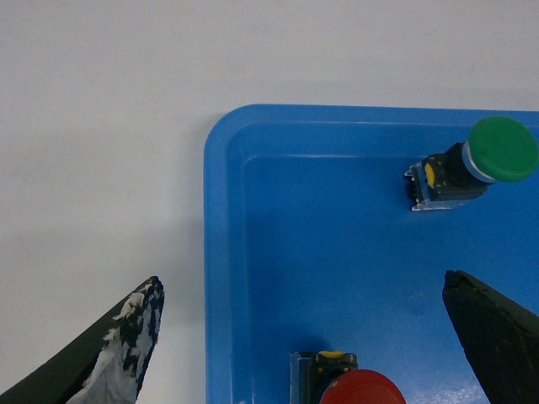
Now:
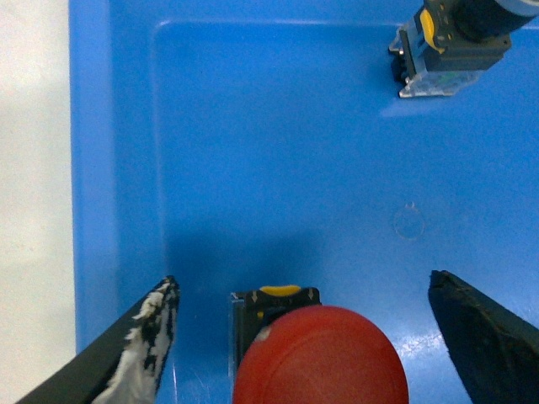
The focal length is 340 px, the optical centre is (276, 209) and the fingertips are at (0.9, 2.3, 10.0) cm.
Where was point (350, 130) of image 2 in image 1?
[377, 234]
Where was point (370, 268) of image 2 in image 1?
[390, 338]
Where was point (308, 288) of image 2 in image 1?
[349, 353]
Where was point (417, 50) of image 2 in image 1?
[423, 184]
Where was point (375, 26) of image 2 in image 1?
[395, 157]
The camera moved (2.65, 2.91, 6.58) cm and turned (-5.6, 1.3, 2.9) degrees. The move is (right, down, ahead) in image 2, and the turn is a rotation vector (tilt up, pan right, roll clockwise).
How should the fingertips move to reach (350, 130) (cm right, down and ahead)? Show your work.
Same point in image 1: (377, 234)
Lens distortion: small
With the camera's turn undone = (377, 234) rotated by (5.6, -1.3, -2.9) degrees = (369, 196)
Disparity in y = 196 - 130 = 66 px
Pixels from centre = 196 - 209 = -13 px
Depth = (focal length * move down - pixels from centre * move ahead) / disparity = (340 * 2.91 - (-13) * 6.58) / 66 = (989.4 - (-85.54)) / 66 = 1074.94 / 66 = 16.3 cm
Right of the camera = (x - centre x) * depth / focal length = (350 - 276) * 16.3 / 340 = 3.5 cm
Down from the camera = (y - centre y) * depth / focal length = (130 - 209) * 16.3 / 340 = -3.8 cm
Offset = (right, down, depth) - fingertips = (3.5, -3.8, 16.3) - (0.9, 2.3, 10.0) = (2.6, -6.1, 6.3) cm
Between the fingers? no
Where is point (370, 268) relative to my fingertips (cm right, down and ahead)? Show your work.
Same point in image 1: (390, 338)
Lens distortion: small
With the camera's turn undone = (390, 338) rotated by (5.6, -1.3, -2.9) degrees = (383, 295)
Disparity in y = 295 - 268 = 27 px
Pixels from centre = 295 - 209 = 86 px
Depth = (focal length * move down - pixels from centre * move ahead) / disparity = (340 * 2.91 - 86 * 6.58) / 27 = (989.4 - 565.88) / 27 = 423.52 / 27 = 15.7 cm
Right of the camera = (x - centre x) * depth / focal length = (370 - 276) * 15.7 / 340 = 4.3 cm
Down from the camera = (y - centre y) * depth / focal length = (268 - 209) * 15.7 / 340 = 2.7 cm
Offset = (right, down, depth) - fingertips = (4.3, 2.7, 15.7) - (0.9, 2.3, 10.0) = (3.4, 0.4, 5.7) cm
Between the fingers? no
